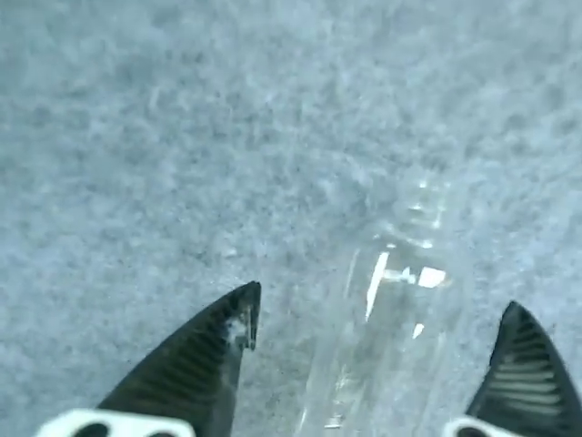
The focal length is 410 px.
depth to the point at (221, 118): 13 centimetres.
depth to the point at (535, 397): 8 centimetres.
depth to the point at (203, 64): 12 centimetres.
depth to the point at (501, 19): 12 centimetres.
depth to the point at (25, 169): 13 centimetres.
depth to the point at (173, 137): 13 centimetres.
